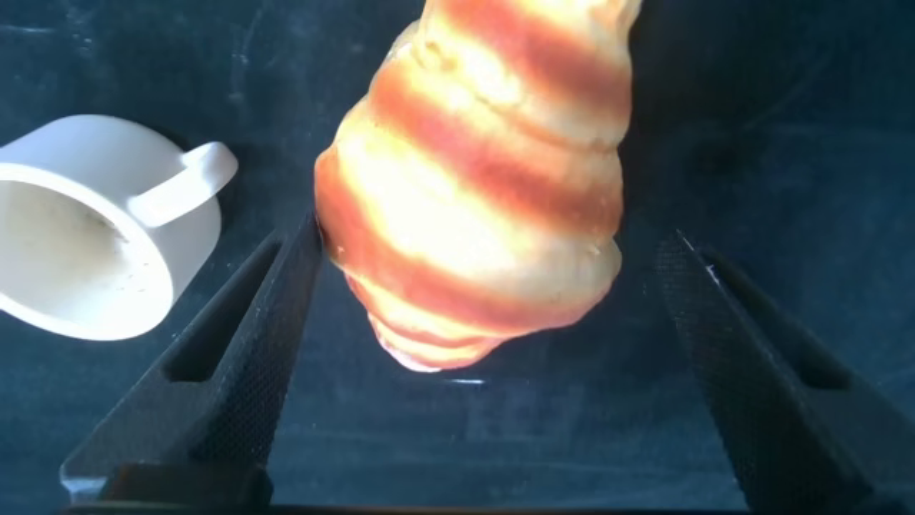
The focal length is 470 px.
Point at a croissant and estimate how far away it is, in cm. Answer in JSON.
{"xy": [479, 186], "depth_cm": 8.7}
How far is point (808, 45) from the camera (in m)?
0.116
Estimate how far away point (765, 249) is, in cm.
15.4
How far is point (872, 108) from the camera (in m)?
0.125
